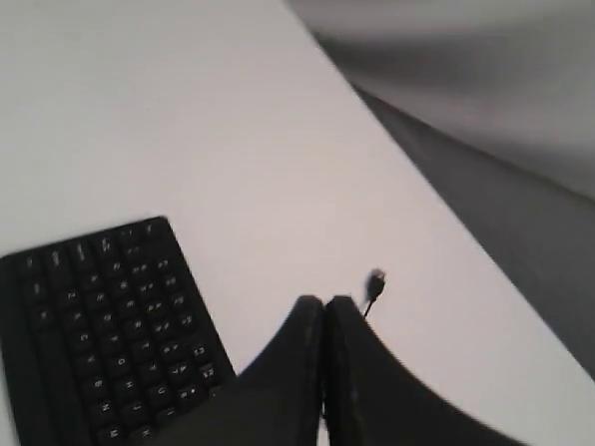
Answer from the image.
Teleop check — nudging the hand 470 mm forward, would it still be short of the plug at pixel (376,284)? True or false?
False.
You're trying to reach the plug at pixel (376,284). Move left or right?
Right.
Do I correct left or right to get aligned with the keyboard at pixel (101,330)?
Left.
